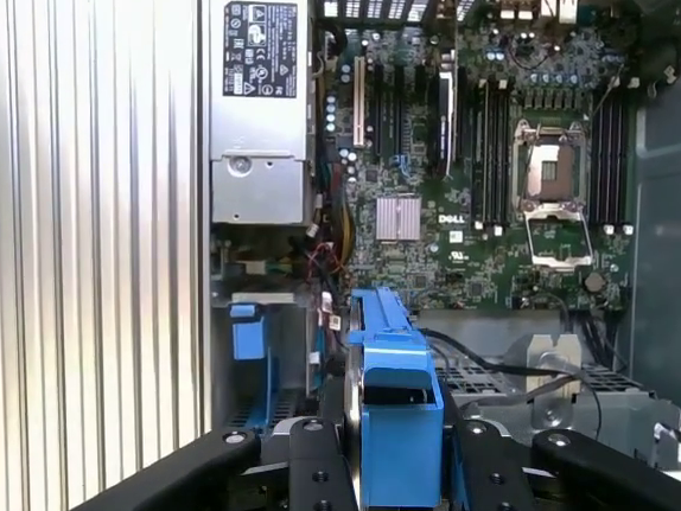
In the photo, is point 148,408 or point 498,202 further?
point 148,408

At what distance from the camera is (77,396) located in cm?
50.4

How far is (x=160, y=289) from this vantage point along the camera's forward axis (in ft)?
1.643

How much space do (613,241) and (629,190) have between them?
0.055 metres

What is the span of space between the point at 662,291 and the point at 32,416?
65.8cm

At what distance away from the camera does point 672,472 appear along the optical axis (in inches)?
13.87

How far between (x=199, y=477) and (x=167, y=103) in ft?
1.542

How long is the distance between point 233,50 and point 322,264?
0.598ft

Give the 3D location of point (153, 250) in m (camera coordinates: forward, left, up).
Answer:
(0.498, 0.197, 0.005)

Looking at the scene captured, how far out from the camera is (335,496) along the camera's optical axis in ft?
0.278

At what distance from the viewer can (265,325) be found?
13.80 inches

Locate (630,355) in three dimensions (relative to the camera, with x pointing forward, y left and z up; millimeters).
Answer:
(481, -306, -105)

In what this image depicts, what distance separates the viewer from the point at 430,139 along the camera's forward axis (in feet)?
1.544

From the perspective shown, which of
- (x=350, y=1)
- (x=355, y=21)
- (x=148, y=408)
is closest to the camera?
(x=350, y=1)

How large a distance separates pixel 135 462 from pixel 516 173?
0.510 meters

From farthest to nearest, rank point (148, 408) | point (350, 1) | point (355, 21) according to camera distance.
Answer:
point (148, 408), point (355, 21), point (350, 1)

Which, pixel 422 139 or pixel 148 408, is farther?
pixel 148 408

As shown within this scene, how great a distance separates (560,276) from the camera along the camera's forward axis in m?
0.483

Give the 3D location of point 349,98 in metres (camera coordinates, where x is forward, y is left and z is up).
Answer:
(0.465, -0.009, 0.155)

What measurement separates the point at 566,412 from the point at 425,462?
1.146 feet

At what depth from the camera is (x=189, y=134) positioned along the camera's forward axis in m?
0.493

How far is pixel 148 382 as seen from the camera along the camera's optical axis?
505mm
